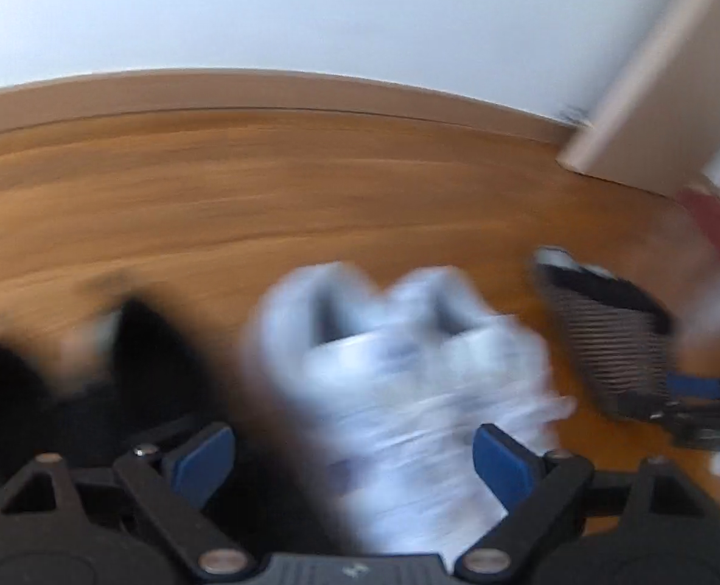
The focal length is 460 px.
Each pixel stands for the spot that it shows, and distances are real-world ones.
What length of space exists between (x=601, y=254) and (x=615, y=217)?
201 millimetres

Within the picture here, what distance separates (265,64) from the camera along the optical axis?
1.700 feet

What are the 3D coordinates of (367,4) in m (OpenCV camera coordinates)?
(0.007, -0.372, 0.513)

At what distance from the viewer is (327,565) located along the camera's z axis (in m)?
0.058

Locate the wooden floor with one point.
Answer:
(171, 208)

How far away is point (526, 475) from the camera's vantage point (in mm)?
99

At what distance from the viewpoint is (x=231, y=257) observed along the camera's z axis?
1.309 feet

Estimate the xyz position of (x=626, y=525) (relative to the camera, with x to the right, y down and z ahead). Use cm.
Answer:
(4.5, 3.9, 6.1)

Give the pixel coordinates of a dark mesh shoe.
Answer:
(610,342)

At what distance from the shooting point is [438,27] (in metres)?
0.594

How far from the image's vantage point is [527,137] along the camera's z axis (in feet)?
2.902

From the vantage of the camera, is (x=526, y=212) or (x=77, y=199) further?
(x=526, y=212)

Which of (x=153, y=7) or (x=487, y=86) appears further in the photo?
(x=487, y=86)

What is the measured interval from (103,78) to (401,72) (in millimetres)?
419

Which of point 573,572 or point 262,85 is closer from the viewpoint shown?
point 573,572

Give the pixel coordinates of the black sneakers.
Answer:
(156, 375)

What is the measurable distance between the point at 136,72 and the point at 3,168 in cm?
18.0

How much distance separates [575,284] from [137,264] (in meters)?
0.465

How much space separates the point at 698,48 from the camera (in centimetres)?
70.1

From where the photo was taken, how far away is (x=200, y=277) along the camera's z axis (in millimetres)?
372
